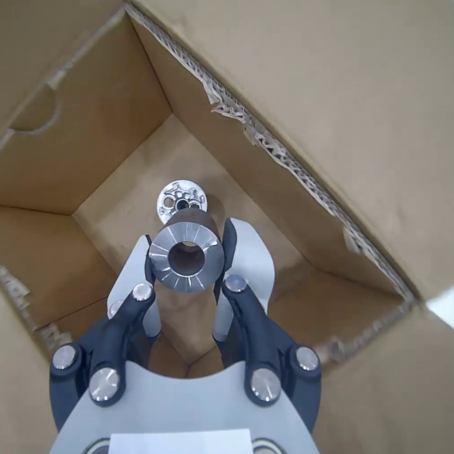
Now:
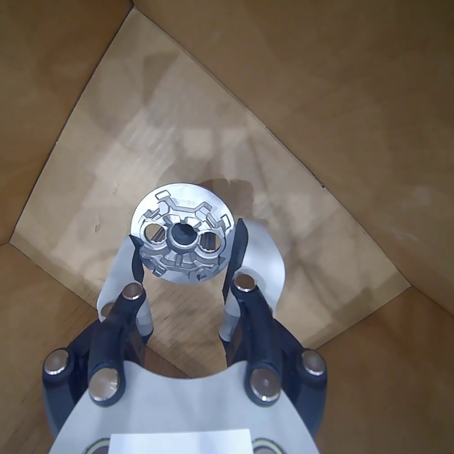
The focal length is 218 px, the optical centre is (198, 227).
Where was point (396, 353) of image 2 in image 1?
[299, 298]
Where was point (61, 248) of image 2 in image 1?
[102, 222]
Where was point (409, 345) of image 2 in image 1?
[307, 292]
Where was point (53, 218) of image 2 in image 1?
[104, 203]
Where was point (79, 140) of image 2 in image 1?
[133, 163]
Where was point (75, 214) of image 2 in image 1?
[118, 202]
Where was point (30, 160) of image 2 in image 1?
[106, 167]
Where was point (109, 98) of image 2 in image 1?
[153, 146]
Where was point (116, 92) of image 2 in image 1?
[157, 144]
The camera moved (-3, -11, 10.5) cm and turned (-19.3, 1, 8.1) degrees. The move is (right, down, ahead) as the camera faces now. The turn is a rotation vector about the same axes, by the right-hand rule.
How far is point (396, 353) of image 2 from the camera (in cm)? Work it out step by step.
Same point in image 1: (299, 298)
Lens distortion: too large to triangulate
Depth ≈ 14.7 cm
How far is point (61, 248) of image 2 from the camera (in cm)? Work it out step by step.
Same point in image 1: (102, 222)
Lens distortion: small
With the camera's turn undone = (102, 222) rotated by (19.3, -1, -8.1) degrees = (87, 160)
Parallax in y = 160 - 248 = -88 px
Pixels from centre = 160 - 227 = -67 px
Depth = (focal length × move down - pixels from centre × move ahead) / parallax = (218 × (-11) - (-67) × 10.5) / (-88) = (-2398 - (-703.5)) / (-88) = -1694.5 / (-88) = 19.3 cm
